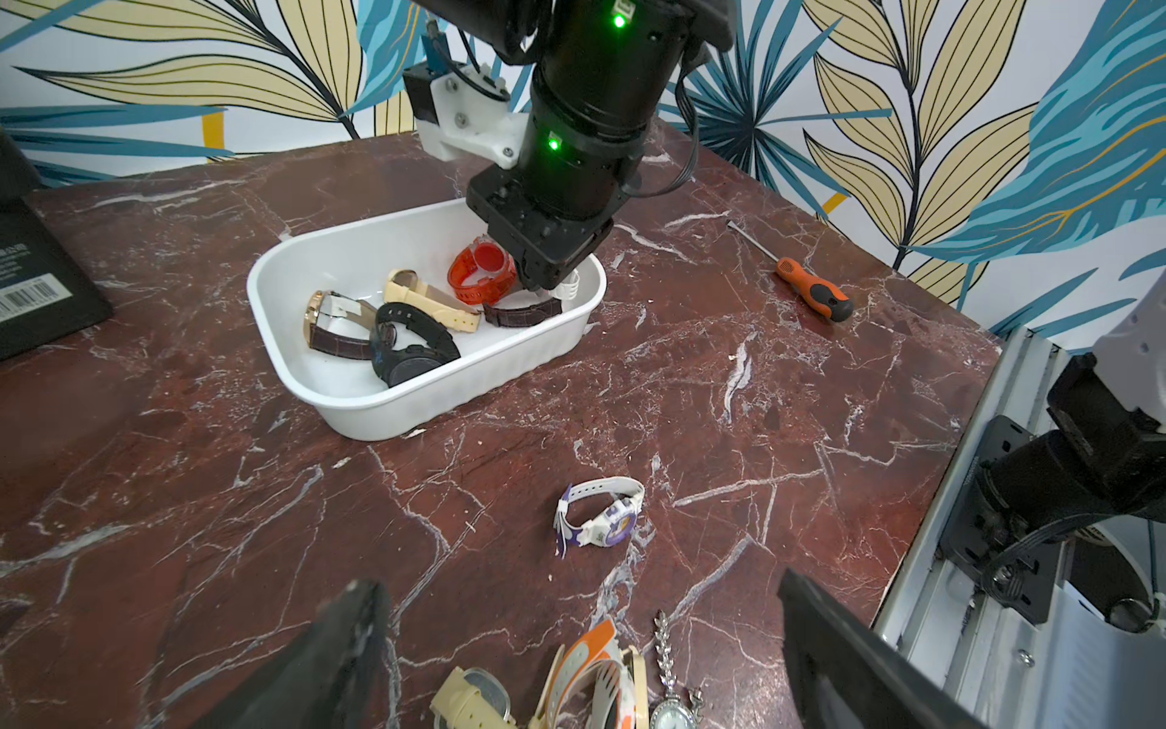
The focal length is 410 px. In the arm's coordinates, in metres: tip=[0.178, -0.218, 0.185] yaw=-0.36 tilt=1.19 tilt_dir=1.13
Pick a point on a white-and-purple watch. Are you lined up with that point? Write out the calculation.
White-and-purple watch: at (605, 530)
Going straight down, the gripper lands at: (516, 680)
Gap right in the picture ≈ 0.046 m
Gap up in the picture ≈ 0.071 m
Picture right, in the arm's axes = (cos(yaw), sin(yaw)) = (cos(-0.36), sin(-0.36)) = (0.936, -0.352)
Picture up, in the arm's axes = (-sin(yaw), cos(yaw)) = (0.352, 0.936)
Move = gap right · picture right + gap up · picture up = 0.046 · (0.936, -0.352) + 0.071 · (0.352, 0.936) = (0.068, 0.050) m
Goal = tip + move = (0.178, -0.218) + (0.068, 0.050) = (0.246, -0.168) m
Length of the move = √(0.068² + 0.050²) = 0.084 m
Lined up (within 0.02 m)? 0.084 ≥ 0.02, so no
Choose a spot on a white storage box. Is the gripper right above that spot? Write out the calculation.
White storage box: at (342, 259)
Going straight down, the gripper lands at: (516, 680)
Gap right in the picture ≈ -0.173 m
Gap up in the picture ≈ 0.255 m
Picture right, in the arm's axes = (cos(yaw), sin(yaw)) = (cos(-0.36), sin(-0.36)) = (0.936, -0.352)
Picture up, in the arm's axes = (-sin(yaw), cos(yaw)) = (0.352, 0.936)
Move = gap right · picture right + gap up · picture up = -0.173 · (0.936, -0.352) + 0.255 · (0.352, 0.936) = (-0.072, 0.300) m
Goal = tip + move = (0.178, -0.218) + (-0.072, 0.300) = (0.106, 0.082) m
Length of the move = √((-0.072)² + 0.300²) = 0.309 m
Lined up (within 0.02 m)? 0.309 ≥ 0.02, so no
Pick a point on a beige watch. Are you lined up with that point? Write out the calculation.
Beige watch: at (407, 290)
Going straight down, the gripper lands at: (516, 680)
Gap right in the picture ≈ -0.118 m
Gap up in the picture ≈ 0.239 m
Picture right, in the arm's axes = (cos(yaw), sin(yaw)) = (cos(-0.36), sin(-0.36)) = (0.936, -0.352)
Picture up, in the arm's axes = (-sin(yaw), cos(yaw)) = (0.352, 0.936)
Move = gap right · picture right + gap up · picture up = -0.118 · (0.936, -0.352) + 0.239 · (0.352, 0.936) = (-0.026, 0.265) m
Goal = tip + move = (0.178, -0.218) + (-0.026, 0.265) = (0.152, 0.047) m
Length of the move = √((-0.026)² + 0.265²) = 0.266 m
Lined up (within 0.02 m)? 0.266 ≥ 0.02, so no
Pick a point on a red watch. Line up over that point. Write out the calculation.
Red watch: at (483, 256)
Going straight down, the gripper lands at: (516, 680)
Gap right in the picture ≈ -0.066 m
Gap up in the picture ≈ 0.305 m
Picture right, in the arm's axes = (cos(yaw), sin(yaw)) = (cos(-0.36), sin(-0.36)) = (0.936, -0.352)
Picture up, in the arm's axes = (-sin(yaw), cos(yaw)) = (0.352, 0.936)
Move = gap right · picture right + gap up · picture up = -0.066 · (0.936, -0.352) + 0.305 · (0.352, 0.936) = (0.046, 0.309) m
Goal = tip + move = (0.178, -0.218) + (0.046, 0.309) = (0.224, 0.091) m
Length of the move = √(0.046² + 0.309²) = 0.312 m
Lined up before the move (within 0.02 m)? 0.312 ≥ 0.02, so no
